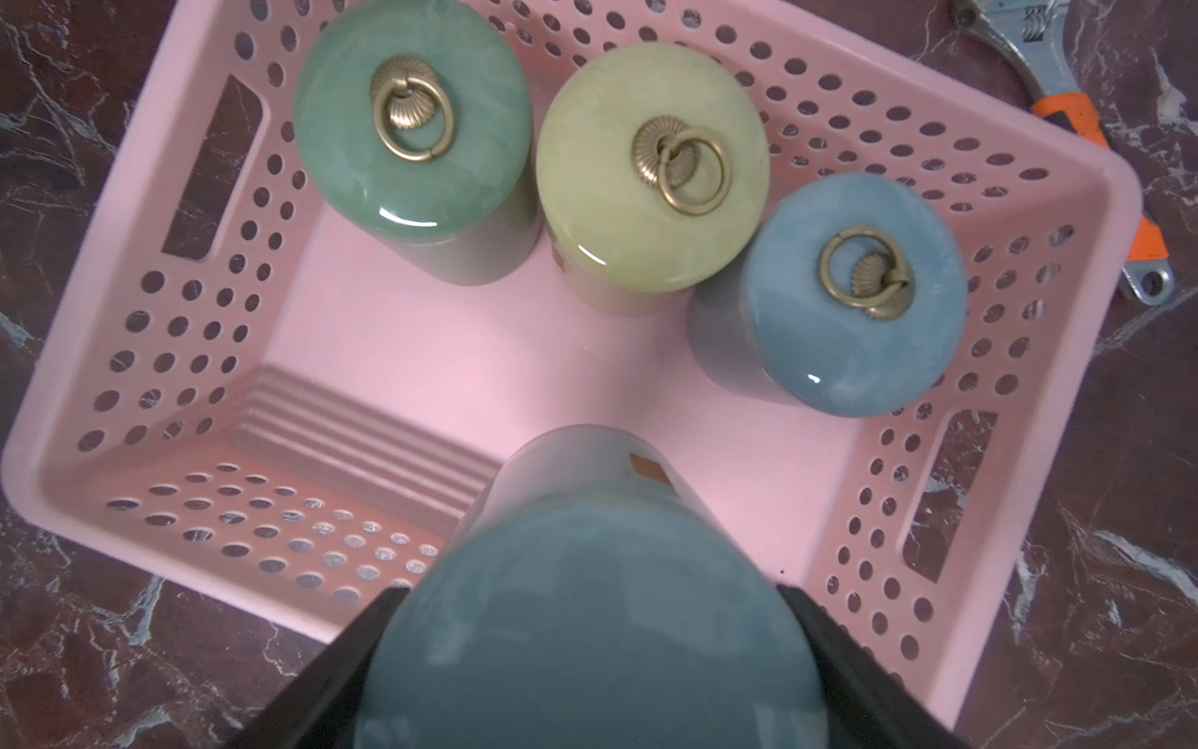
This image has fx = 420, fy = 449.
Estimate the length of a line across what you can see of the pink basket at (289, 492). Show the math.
Actual span ≈ 34.2 cm
Opposite edges: (116, 160), (1036, 500)
Span in pixels = sqrt((1036 - 116)^2 + (500 - 160)^2) = 981 px
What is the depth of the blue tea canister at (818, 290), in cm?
14.2
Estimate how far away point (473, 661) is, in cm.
6.5
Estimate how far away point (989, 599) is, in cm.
15.2
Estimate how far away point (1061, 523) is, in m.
0.239
